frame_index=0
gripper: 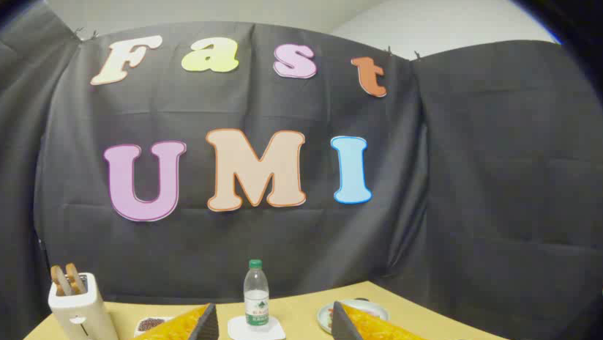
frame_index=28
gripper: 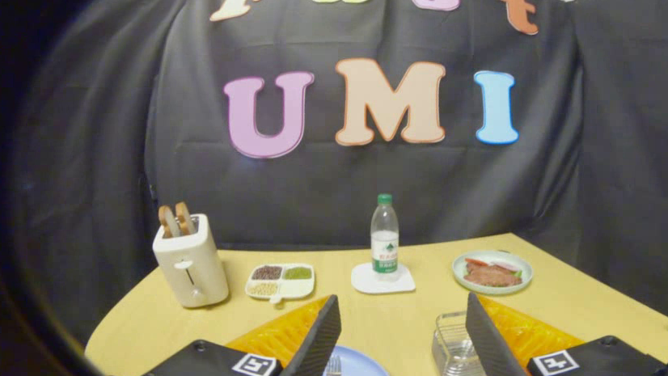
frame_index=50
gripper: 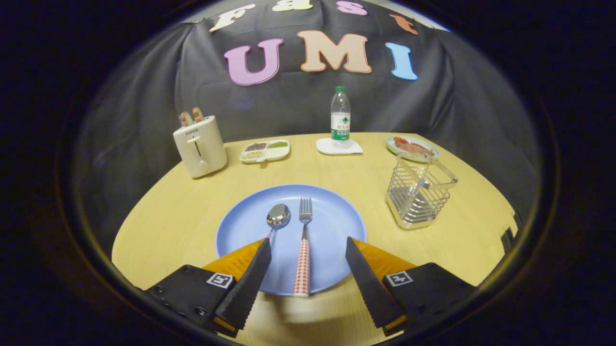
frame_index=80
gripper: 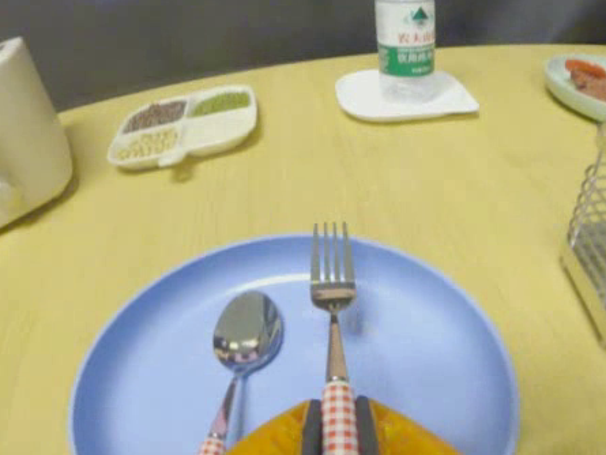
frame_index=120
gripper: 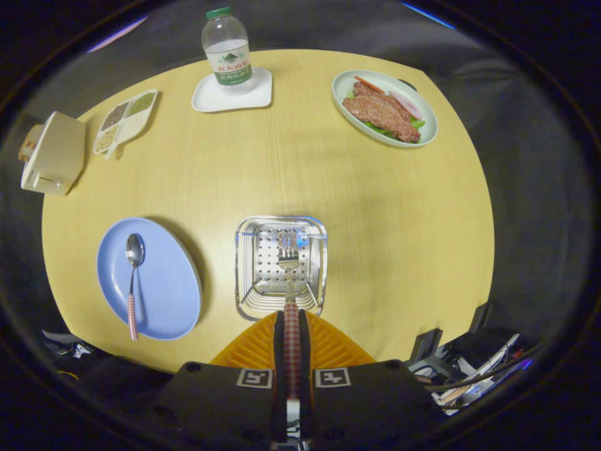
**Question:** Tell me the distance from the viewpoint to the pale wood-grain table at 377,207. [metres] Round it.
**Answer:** 0.28 m

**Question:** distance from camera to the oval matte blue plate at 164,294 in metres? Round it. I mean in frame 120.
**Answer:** 0.24 m

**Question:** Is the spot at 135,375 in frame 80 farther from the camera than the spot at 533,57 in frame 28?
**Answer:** no

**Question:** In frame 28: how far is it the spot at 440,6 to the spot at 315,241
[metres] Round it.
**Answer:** 1.04 m

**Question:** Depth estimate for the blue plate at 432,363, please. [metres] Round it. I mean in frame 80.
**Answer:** 0.20 m

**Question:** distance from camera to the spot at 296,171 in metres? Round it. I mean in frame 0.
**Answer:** 0.85 m

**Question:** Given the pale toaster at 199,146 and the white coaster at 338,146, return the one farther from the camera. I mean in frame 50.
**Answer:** the white coaster

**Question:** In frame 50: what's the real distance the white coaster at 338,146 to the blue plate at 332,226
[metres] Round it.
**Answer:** 0.35 m

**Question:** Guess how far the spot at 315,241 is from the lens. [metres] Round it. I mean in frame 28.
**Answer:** 0.87 m

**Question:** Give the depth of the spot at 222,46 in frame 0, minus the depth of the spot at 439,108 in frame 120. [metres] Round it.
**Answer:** 0.50 m

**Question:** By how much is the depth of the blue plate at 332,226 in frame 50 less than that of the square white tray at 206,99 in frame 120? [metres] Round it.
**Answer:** 0.04 m

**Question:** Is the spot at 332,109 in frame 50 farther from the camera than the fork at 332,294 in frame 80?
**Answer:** yes

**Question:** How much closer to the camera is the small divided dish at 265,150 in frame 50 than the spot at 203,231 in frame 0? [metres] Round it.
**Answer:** 0.24 m

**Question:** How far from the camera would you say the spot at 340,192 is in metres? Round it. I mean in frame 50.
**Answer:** 0.30 m

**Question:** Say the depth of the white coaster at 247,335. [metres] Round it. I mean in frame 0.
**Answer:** 0.44 m

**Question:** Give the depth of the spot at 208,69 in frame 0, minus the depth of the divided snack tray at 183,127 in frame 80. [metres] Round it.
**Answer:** 0.35 m

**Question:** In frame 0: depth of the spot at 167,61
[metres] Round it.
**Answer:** 0.74 m

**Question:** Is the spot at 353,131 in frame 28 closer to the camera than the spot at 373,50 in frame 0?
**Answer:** yes

